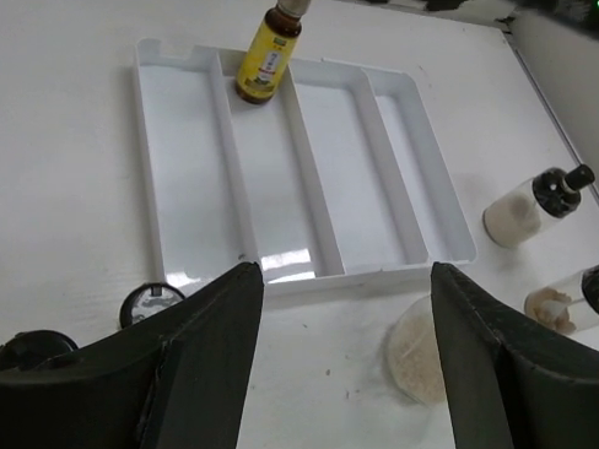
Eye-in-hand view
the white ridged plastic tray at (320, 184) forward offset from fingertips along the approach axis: 25.6cm
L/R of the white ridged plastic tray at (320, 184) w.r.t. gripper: Left
